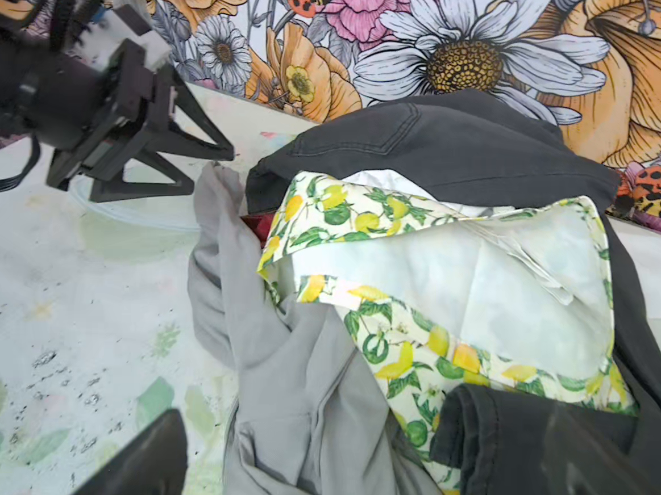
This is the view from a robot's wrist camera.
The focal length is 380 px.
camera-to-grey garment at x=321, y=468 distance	0.265 m
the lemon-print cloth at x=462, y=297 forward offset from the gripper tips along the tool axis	0.158 m
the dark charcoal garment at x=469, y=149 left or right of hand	Right
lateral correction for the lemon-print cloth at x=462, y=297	Right
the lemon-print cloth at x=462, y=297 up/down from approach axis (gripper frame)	Down: 0.091 m
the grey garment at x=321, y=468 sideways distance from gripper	Left: 0.029 m
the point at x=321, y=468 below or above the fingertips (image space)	Below
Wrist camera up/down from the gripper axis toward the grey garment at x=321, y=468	Down
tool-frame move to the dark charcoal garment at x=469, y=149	Right: 0.109 m, down: 0.036 m, forward: 0.309 m
